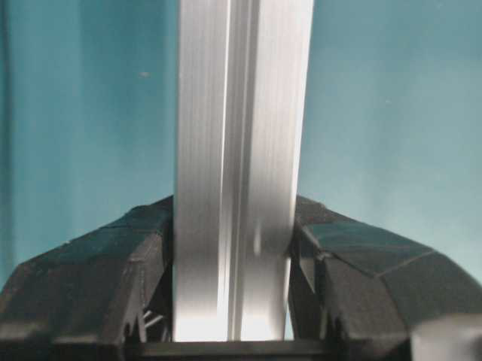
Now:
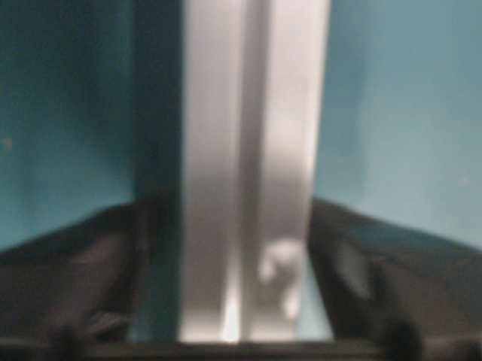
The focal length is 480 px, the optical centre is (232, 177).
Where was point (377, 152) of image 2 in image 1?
[342, 96]
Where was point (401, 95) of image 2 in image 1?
[355, 66]
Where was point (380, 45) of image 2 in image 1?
[345, 39]
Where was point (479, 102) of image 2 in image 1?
[396, 70]
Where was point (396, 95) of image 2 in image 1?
[353, 65]
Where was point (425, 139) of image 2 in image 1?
[368, 89]
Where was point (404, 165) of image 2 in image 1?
[357, 104]
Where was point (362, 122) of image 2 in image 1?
[335, 79]
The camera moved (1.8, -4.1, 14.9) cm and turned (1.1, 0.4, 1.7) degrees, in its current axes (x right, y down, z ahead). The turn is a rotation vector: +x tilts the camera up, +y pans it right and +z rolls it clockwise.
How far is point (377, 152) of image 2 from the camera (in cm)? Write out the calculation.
In image 1: (342, 96)
Lens distortion: small
Without the rotation = (342, 96) rotated by (-1.1, -0.4, -1.7) degrees = (336, 102)
Disparity in y = 102 − 152 = -50 px
Pixels from centre = 102 − 177 = -75 px
Depth = (focal length × move down − pixels from centre × move ahead) ÷ disparity = (480 × (-4.1) − (-75) × 14.9) ÷ (-50) = (-1968 − (-1117.5)) ÷ (-50) = -850.5 ÷ (-50) = 17.0 cm
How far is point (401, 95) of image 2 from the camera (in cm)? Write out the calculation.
In image 1: (355, 66)
Lens distortion: small
Without the rotation = (355, 66) rotated by (-1.1, -0.4, -1.7) degrees = (348, 72)
Disparity in x = 348 − 401 = -53 px
Pixels from centre = 348 − 232 = 116 px
Depth = (focal length × move right − pixels from centre × move ahead) ÷ disparity = (480 × 1.8 − 116 × 14.9) ÷ (-53) = (864 − 1728.4) ÷ (-53) = -864.4 ÷ (-53) = 16.3 cm
